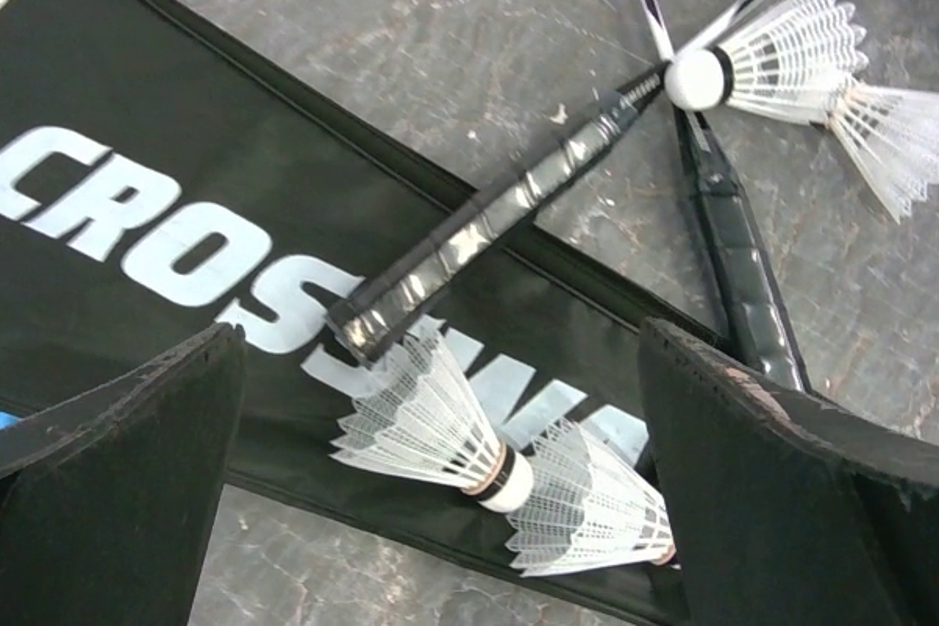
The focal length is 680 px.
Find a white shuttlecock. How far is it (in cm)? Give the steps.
Location: (591, 517)
Edges: (578, 425), (593, 569)
Size in pixels = √((593 - 578)² + (569 - 425)²) = 145 px
Real size ≈ 5.3 cm
Distance from the camera = focal length · real size / size in pixels = 680 · 5.3 / 145 = 24.9 cm
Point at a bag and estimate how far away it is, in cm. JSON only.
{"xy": [71, 184], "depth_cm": 30.2}
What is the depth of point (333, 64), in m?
0.35
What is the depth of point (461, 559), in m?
0.28
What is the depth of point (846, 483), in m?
0.07
